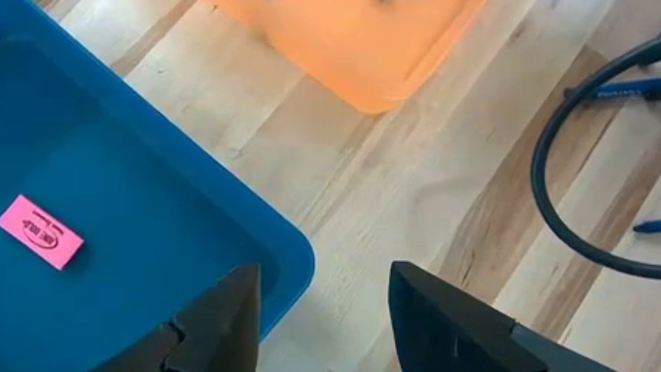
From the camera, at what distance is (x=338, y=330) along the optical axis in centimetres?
27.8

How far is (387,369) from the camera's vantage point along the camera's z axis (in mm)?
277

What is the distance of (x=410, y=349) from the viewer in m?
0.09

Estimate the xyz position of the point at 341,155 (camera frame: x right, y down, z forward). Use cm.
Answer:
(0.6, -1.9, 30.3)

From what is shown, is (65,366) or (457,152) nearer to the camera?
(65,366)

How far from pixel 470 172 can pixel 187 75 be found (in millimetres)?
192

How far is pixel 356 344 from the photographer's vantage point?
0.910 feet

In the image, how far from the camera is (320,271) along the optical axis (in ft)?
0.94

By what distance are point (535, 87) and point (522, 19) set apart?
0.05 metres

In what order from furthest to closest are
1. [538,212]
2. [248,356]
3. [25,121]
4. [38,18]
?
[538,212] > [25,121] > [38,18] > [248,356]

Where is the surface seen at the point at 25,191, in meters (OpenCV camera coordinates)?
(-0.183, 0.003, 0.270)

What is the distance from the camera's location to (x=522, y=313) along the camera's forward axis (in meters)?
0.29

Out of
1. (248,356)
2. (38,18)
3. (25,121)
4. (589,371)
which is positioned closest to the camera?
(589,371)

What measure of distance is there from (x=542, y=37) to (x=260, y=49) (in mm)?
194

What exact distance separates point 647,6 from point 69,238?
0.42 m

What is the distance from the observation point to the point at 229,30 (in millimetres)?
313

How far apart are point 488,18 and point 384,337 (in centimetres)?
22.6

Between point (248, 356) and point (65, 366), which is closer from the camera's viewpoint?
point (248, 356)

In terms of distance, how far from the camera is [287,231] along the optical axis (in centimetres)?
23.2

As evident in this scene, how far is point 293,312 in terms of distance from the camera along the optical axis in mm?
277

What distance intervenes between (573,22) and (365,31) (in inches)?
5.83

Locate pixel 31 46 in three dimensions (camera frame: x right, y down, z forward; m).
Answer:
(-0.191, -0.089, 0.289)
